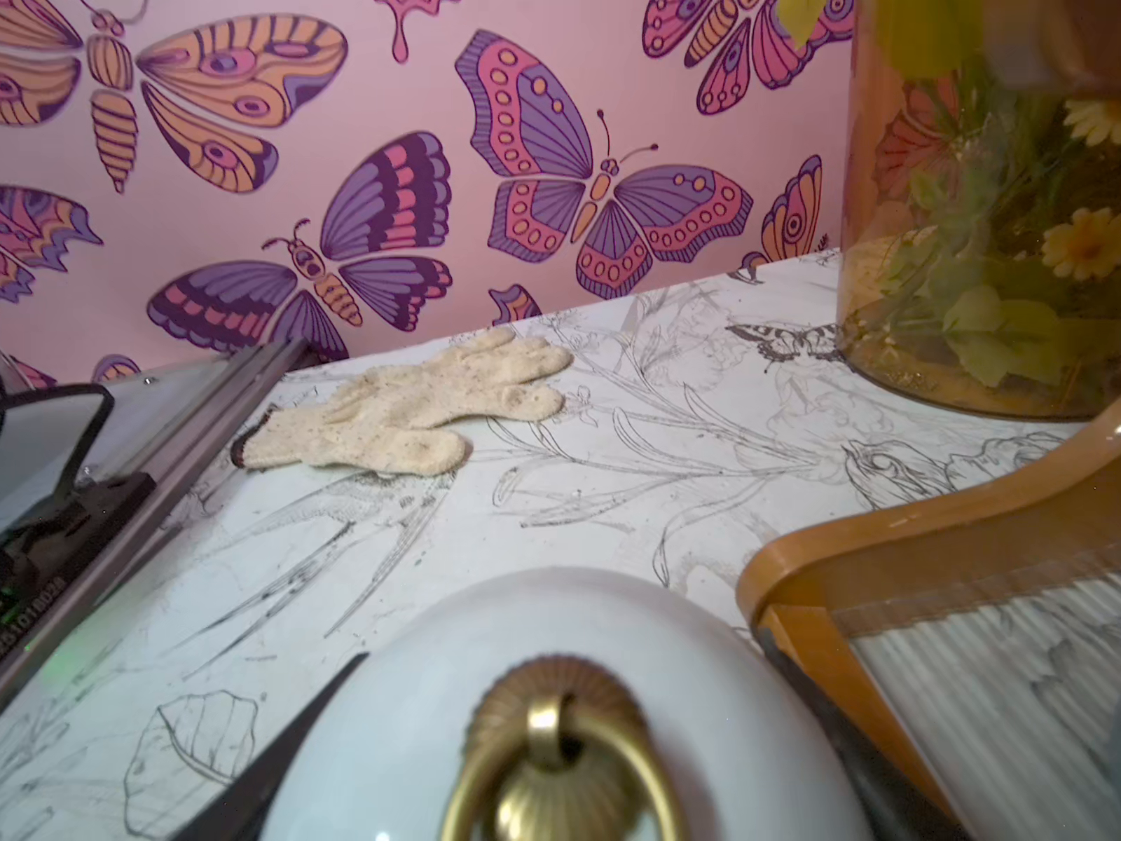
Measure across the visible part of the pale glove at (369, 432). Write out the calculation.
Actual size ≈ 19.5 cm
Edge pixels: (264, 467), (557, 371)
Apparent size = √((557 - 264)² + (467 - 371)²) = 308 px
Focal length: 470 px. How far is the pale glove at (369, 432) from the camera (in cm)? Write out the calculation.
Distance = focal length · actual size / apparent size = 470 · 19.5 / 308 = 29.8 cm
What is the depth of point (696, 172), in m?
0.459
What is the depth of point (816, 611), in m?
0.136
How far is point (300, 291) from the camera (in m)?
0.473
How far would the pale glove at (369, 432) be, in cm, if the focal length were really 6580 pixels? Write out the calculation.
Distance = focal length · actual size / apparent size = 6580 · 19.5 / 308 = 416.6 cm
